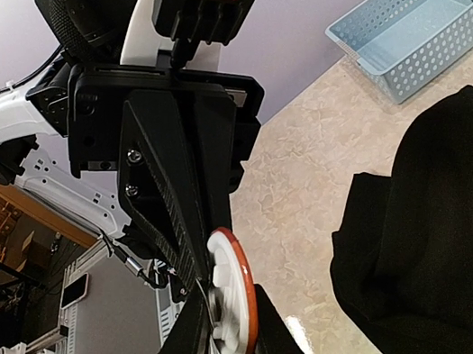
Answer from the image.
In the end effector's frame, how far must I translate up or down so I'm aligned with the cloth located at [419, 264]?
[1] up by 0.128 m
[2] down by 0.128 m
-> 2
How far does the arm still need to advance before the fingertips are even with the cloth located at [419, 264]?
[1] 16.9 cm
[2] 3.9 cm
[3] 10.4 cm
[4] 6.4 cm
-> 3
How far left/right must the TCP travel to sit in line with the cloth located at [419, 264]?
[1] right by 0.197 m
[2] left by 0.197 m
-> 1
